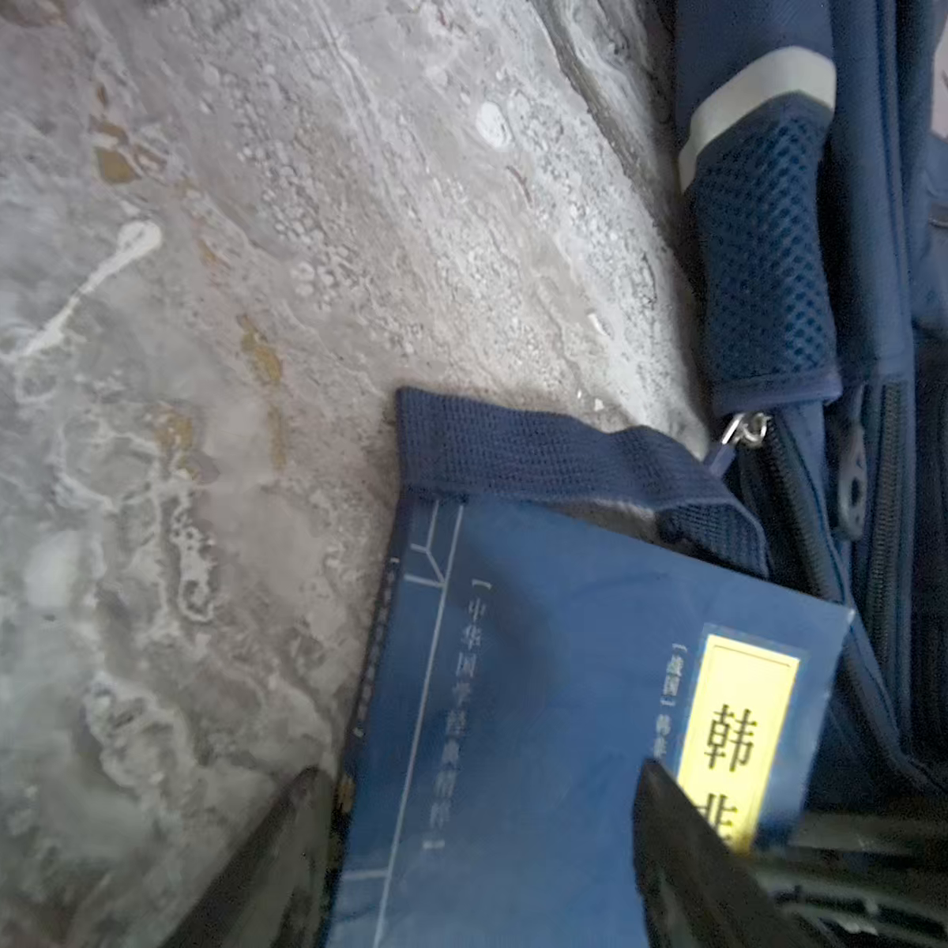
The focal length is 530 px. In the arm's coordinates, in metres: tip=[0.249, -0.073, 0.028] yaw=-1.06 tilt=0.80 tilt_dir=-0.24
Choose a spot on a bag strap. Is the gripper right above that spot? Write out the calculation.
Bag strap: at (557, 459)
Where the gripper would land: (446, 773)
Gap right in the image ≈ 0.025 m
Gap up in the image ≈ 0.058 m
Image right, in the arm's axes = (cos(yaw), sin(yaw)) = (cos(-1.06), sin(-1.06)) = (0.489, -0.872)
Image up, in the arm's axes = (-sin(yaw), cos(yaw)) = (0.872, 0.489)
Move = gap right × image right + gap up × image up = 0.025 × (0.489, -0.872) + 0.058 × (0.872, 0.489) = (0.063, 0.007) m
Target = tip + move = (0.249, -0.073) + (0.063, 0.007) = (0.312, -0.066) m
Distance to move = √(0.063² + 0.007²) = 0.063 m
Lined up (within 0.02 m)? 0.063 ≥ 0.02, so no
